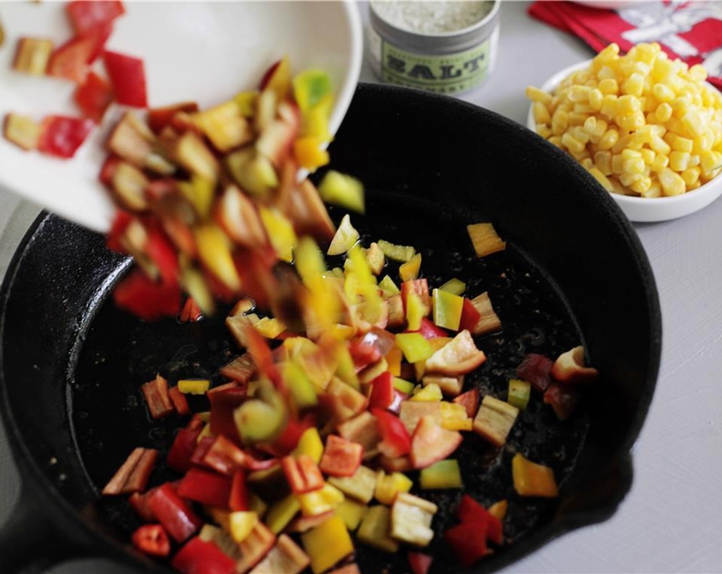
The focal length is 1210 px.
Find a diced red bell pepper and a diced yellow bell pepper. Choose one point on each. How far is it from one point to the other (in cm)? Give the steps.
Diced red bell pepper: pixel (147, 296), depth ≈ 39.4 cm
Diced yellow bell pepper: pixel (217, 255), depth ≈ 37.5 cm
Difference in the image plane ≈ 2.8 cm
Depth difference = 39.4 - 37.5 = 1.9 cm
Distance = √(difference in the image plane² + depth difference²) = √(2.8² + 1.9²) = 3.4 cm
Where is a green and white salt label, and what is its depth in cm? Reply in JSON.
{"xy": [436, 68], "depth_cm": 53.2}
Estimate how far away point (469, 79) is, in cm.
54.6
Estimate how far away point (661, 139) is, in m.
0.480
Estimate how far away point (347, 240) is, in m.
0.486
